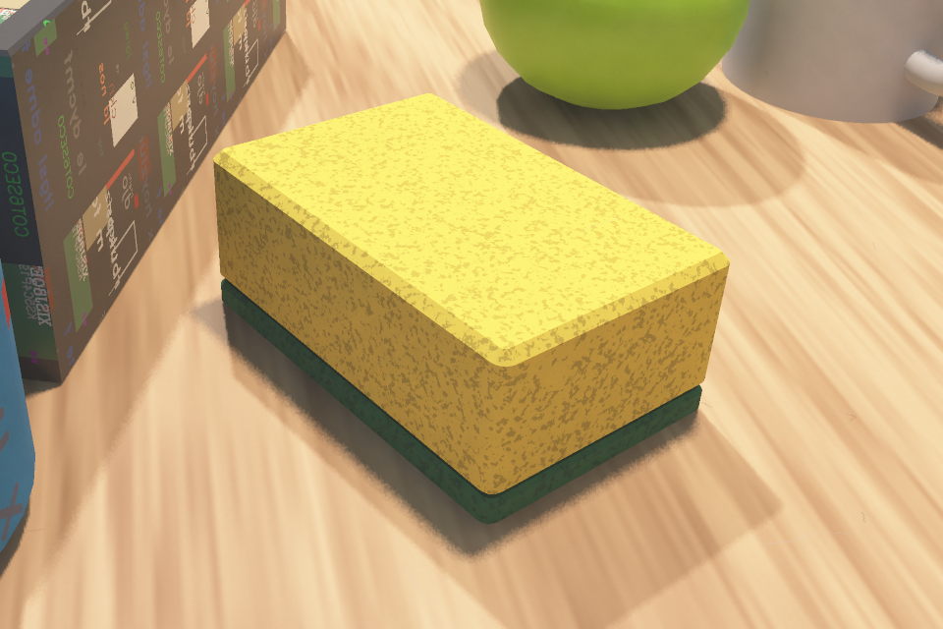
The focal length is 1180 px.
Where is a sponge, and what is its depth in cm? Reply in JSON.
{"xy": [467, 295], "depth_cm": 20.2}
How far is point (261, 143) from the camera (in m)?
0.245
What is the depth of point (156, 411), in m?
0.229
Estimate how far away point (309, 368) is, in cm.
23.9
